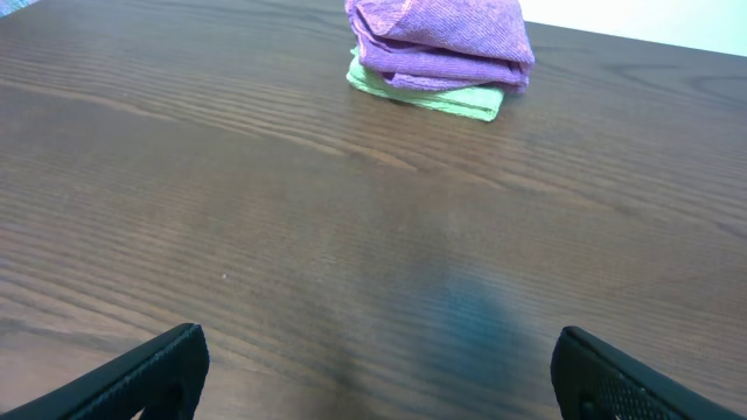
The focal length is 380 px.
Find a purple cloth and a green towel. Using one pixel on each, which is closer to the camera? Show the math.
Purple cloth: at (439, 44), depth ≈ 31.5 cm
Green towel: at (473, 103), depth ≈ 35.4 cm
Compare the depths: 31.5 < 35.4
Closer to the camera: purple cloth
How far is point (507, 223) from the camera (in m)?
0.283
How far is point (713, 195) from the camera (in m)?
0.317
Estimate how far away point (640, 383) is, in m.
0.065
